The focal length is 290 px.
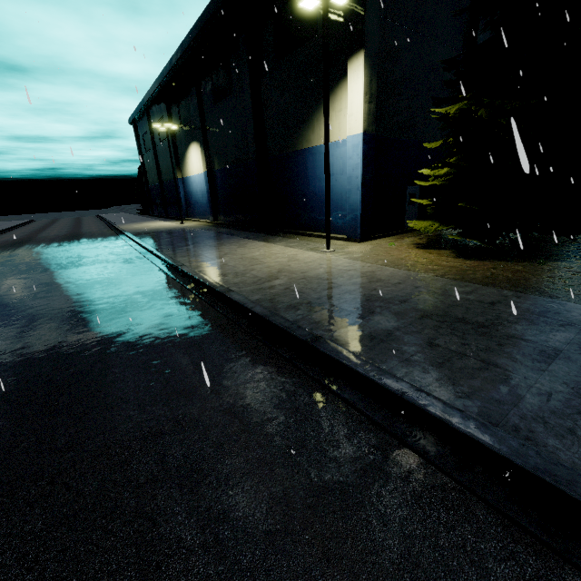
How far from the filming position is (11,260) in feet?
55.1

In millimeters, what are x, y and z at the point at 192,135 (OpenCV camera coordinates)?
(-10675, -16775, 31484)

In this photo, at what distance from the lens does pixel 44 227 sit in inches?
1597

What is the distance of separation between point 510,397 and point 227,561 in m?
3.63

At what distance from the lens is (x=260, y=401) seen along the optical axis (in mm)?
4219

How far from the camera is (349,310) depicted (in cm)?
651

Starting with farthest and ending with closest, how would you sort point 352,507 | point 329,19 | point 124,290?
point 329,19, point 124,290, point 352,507

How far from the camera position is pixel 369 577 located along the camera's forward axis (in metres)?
2.25

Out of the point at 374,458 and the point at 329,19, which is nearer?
the point at 374,458

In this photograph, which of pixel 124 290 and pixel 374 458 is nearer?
pixel 374 458

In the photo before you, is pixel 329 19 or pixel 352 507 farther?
pixel 329 19

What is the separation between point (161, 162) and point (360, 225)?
39.4 m

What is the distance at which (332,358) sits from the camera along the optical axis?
4734mm

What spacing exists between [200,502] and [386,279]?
7240mm

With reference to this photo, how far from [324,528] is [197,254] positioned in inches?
504

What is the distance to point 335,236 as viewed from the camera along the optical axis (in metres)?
16.8

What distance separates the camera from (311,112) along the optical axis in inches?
656

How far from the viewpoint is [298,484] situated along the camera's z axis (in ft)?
9.83

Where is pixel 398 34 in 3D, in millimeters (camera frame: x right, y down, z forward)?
(5365, -12684, 14367)

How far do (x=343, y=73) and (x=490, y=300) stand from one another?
44.6ft

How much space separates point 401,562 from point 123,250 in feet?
65.1

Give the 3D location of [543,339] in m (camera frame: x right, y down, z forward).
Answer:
(4.26, 0.83, 4.89)

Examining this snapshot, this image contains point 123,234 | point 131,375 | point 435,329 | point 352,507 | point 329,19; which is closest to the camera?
point 352,507
